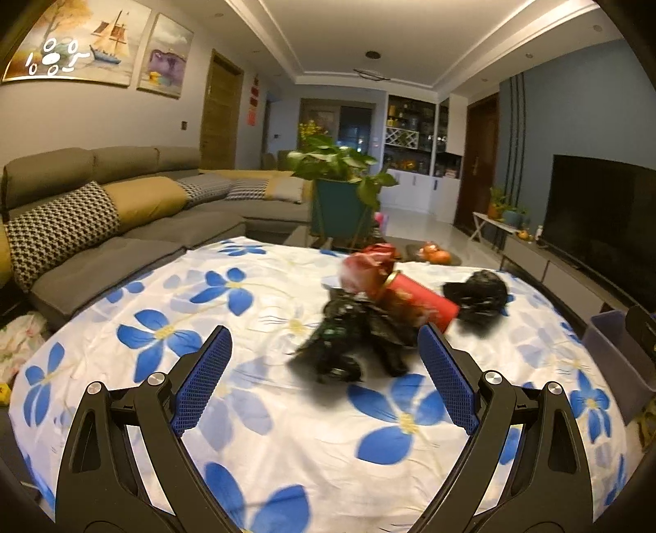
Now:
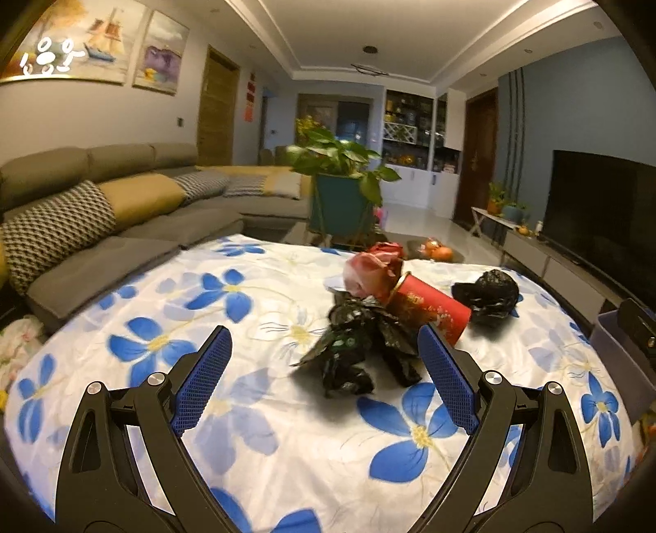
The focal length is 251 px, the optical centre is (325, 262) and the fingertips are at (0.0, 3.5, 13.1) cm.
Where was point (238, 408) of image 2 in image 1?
[237, 392]
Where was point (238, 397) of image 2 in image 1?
[237, 382]
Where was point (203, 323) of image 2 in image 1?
[207, 315]
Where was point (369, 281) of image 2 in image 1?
[363, 279]
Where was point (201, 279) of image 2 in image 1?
[205, 276]
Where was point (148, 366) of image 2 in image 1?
[155, 352]
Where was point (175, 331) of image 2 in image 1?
[181, 323]
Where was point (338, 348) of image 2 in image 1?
[330, 336]
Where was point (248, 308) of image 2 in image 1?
[249, 303]
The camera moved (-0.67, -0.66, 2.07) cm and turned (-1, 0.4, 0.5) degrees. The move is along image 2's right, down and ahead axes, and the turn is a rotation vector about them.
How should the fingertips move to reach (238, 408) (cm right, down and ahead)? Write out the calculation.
Same point in image 1: (237, 392)
Lens distortion: too large to triangulate
Depth ≈ 15.7 cm
Right of the camera ≈ -6.6 cm
Down from the camera ≈ 11.1 cm
Offset = (right, down, depth) - fingertips = (-6.6, 11.1, 15.7) - (0.0, 3.5, 13.1) = (-6.6, 7.6, 2.6) cm
Between the fingers? no
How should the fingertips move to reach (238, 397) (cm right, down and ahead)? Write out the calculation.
Same point in image 1: (237, 382)
Lens distortion: too large to triangulate
Depth ≈ 16.6 cm
Right of the camera ≈ -6.9 cm
Down from the camera ≈ 10.6 cm
Offset = (right, down, depth) - fingertips = (-6.9, 10.6, 16.6) - (0.0, 3.5, 13.1) = (-6.9, 7.1, 3.5) cm
Between the fingers? no
